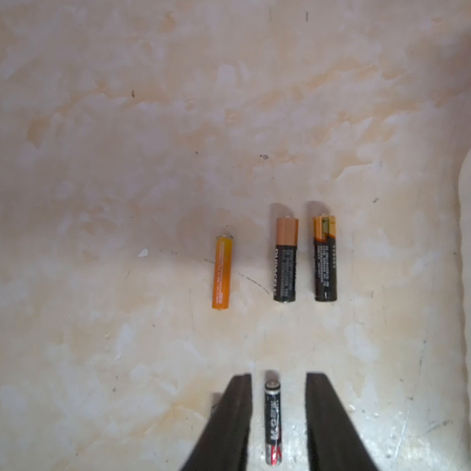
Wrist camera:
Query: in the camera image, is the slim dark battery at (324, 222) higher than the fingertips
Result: yes
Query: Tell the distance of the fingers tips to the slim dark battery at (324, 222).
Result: approx. 0.100 m
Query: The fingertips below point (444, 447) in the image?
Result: no
